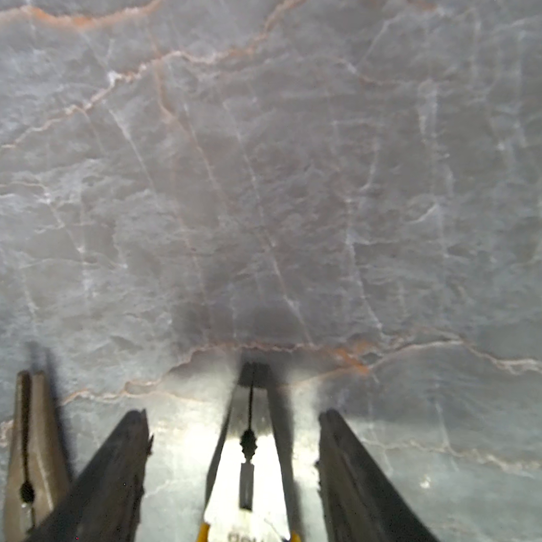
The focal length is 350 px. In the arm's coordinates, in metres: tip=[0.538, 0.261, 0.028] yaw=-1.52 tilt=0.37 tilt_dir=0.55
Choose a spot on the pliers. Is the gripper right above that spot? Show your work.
Pliers: at (244, 527)
Where the gripper would land: (229, 434)
Error right in the picture: about 0.005 m
Error up in the picture: about -0.022 m
Picture right, in the arm's axes = (cos(yaw), sin(yaw)) = (cos(-1.52), sin(-1.52)) = (0.051, -0.999)
Picture up, in the arm's axes = (-sin(yaw), cos(yaw)) = (0.999, 0.051)
Move = error right * picture right + error up * picture up = 0.005 * (0.051, -0.999) + (-0.022) * (0.999, 0.051) = (-0.022, -0.006) m
Goal = tip + move = (0.538, 0.261) + (-0.022, -0.006) = (0.516, 0.255) m
Length of the move = sqrt((-0.022)^2 + (-0.006)^2) = 0.023 m
Lined up (within 0.02 m)? 0.023 >= 0.02, so no
